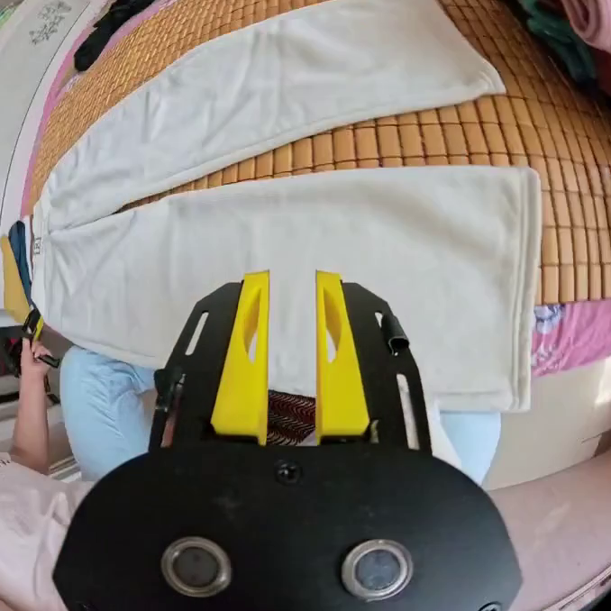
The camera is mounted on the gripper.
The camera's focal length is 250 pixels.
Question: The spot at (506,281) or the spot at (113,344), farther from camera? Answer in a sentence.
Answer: The farther one is the spot at (113,344).

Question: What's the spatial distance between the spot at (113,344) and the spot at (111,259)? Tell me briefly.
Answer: Best guess: 12.9 cm.

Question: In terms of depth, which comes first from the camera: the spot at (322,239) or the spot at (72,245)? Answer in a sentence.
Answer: The spot at (322,239) is closer to the camera.

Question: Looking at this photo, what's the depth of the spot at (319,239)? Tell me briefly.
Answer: Roughly 22.1 cm.

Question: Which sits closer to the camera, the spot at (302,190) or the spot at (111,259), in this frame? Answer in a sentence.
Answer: The spot at (302,190) is nearer.

